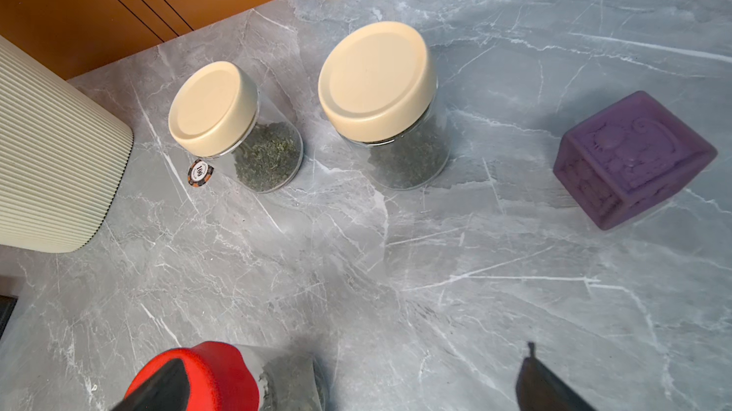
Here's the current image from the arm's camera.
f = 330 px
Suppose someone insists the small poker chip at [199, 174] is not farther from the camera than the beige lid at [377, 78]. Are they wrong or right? wrong
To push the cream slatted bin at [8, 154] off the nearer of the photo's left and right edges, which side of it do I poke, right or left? right
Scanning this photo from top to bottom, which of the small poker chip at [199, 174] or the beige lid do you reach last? the small poker chip
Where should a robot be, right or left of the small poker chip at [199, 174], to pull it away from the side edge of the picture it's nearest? right
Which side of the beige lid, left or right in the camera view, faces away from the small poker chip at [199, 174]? right
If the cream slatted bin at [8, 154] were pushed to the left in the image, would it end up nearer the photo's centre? no
